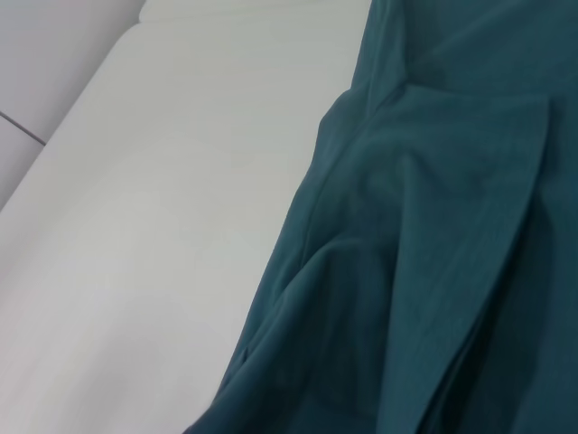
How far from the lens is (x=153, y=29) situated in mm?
595

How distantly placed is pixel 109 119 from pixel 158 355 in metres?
0.292

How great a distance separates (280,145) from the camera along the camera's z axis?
1.237 feet

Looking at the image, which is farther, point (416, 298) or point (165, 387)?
point (165, 387)

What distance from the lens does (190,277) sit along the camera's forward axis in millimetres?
360

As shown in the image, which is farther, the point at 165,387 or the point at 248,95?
the point at 248,95

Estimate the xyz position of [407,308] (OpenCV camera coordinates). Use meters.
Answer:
(0.050, 0.041, 0.245)

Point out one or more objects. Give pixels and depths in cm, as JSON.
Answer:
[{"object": "shirt", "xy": [451, 226], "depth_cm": 25.7}]

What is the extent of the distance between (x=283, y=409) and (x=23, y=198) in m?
0.416

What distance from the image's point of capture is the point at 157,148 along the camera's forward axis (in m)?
0.466

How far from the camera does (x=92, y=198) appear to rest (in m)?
0.483

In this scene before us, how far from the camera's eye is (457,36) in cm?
32.9

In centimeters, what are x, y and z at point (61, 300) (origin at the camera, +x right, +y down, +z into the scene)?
(-18.1, 6.4, 42.9)

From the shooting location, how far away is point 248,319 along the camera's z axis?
29.5cm

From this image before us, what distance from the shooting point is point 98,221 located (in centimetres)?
45.8

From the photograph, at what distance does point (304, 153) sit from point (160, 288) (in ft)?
0.438

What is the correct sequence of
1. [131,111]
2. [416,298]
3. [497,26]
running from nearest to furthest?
[416,298] → [497,26] → [131,111]

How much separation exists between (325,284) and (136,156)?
274 mm
